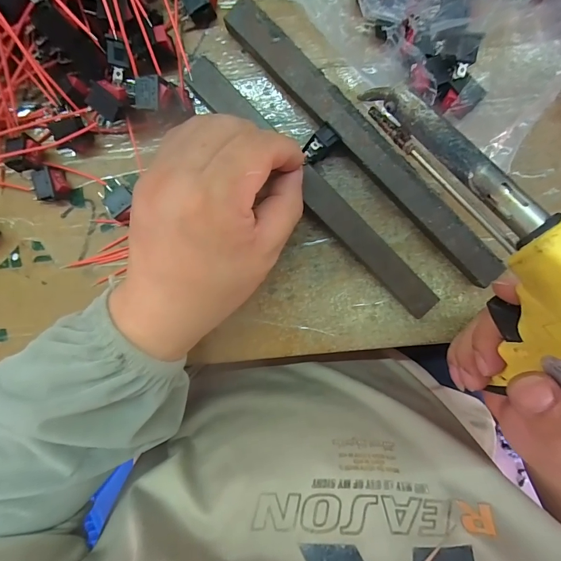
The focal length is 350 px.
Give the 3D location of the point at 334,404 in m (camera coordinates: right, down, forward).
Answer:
(0.041, 0.094, 0.264)

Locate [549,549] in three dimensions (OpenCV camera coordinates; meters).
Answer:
(0.156, 0.157, 0.203)

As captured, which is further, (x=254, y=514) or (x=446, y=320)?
(x=446, y=320)

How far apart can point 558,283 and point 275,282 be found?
0.534 ft

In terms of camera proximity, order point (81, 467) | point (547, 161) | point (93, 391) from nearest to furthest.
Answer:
point (93, 391)
point (81, 467)
point (547, 161)

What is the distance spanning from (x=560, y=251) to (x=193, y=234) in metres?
0.14

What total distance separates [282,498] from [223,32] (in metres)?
0.30

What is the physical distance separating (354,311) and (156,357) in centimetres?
13.8

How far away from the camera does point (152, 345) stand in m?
0.19

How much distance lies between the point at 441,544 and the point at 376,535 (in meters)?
0.04

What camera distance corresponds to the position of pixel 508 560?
0.20 metres

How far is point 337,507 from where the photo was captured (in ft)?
0.72

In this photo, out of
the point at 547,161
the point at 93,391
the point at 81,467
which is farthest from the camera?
the point at 547,161

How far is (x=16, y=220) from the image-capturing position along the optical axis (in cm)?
25.2

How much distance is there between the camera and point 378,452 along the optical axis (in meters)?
0.24

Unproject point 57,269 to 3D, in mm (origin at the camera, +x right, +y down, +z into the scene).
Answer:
(-163, -8, 256)

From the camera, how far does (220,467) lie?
0.779ft

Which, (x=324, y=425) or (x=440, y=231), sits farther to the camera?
(x=324, y=425)

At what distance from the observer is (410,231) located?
243 millimetres

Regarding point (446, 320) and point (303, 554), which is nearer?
point (303, 554)

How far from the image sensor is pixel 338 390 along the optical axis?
27.4 cm

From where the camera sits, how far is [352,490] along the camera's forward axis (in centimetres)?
22.4

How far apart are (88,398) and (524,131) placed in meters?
0.28
